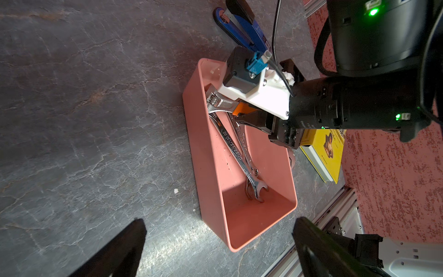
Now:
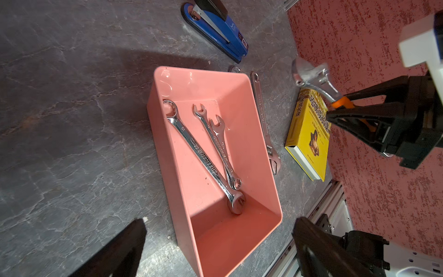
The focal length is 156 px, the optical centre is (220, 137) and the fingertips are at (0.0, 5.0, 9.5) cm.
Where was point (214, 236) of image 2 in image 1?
[233, 214]
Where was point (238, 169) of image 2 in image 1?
[255, 159]
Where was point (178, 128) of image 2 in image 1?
[211, 115]
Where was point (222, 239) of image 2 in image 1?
[241, 217]
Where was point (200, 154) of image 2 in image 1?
[228, 141]
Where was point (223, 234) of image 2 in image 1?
[242, 214]
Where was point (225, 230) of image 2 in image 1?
[242, 211]
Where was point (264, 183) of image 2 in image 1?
[282, 175]
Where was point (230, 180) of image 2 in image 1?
[250, 168]
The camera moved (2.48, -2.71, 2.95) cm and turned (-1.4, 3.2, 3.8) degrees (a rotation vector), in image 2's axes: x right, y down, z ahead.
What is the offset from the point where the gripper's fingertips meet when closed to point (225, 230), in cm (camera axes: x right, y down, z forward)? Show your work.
Match in image 1: (242, 211)
Lens distortion: small
Without the rotation = (242, 211) rotated by (1.4, -3.2, -3.8) degrees = (238, 205)
Disparity in y = 205 - 230 = -25 px
Pixels from centre = 205 - 137 = 68 px
Depth = (focal length * move down - pixels from centre * move ahead) / disparity = (156 * (-2.71) - 68 * 2.95) / (-25) = (-422.76 - 200.6) / (-25) = -623.36 / (-25) = 24.9 cm
Right of the camera ~ 0.8 cm
Down from the camera ~ 13.9 cm
From the fingertips = (right, down, depth) - fingertips = (0.8, 13.9, 24.9) - (0.0, 5.0, 9.5) = (0.8, 8.9, 15.4) cm
Between the fingers? no
